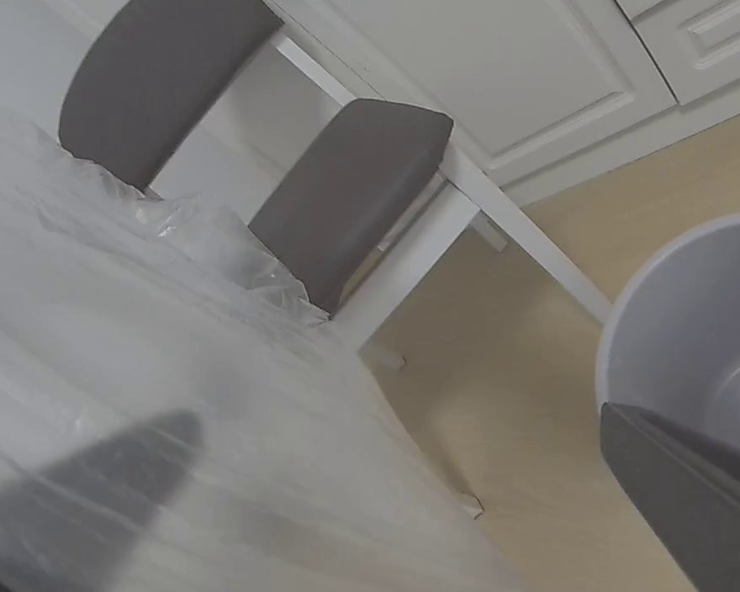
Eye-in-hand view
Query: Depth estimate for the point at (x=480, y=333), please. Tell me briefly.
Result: The point at (x=480, y=333) sits 31.6 inches from the camera.
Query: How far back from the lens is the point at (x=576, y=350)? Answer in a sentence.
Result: The estimated depth of the point at (x=576, y=350) from the camera is 24.5 inches.
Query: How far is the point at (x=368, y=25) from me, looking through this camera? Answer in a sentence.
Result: The point at (x=368, y=25) has a depth from the camera of 23.0 inches.
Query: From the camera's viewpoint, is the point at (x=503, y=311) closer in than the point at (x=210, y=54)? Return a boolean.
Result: False
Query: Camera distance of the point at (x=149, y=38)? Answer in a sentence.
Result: Looking through the camera, the point at (x=149, y=38) is about 20.9 inches away.
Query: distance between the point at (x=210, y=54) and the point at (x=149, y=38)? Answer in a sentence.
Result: The estimated distance from the point at (x=149, y=38) to the point at (x=210, y=54) is 3.9 inches.
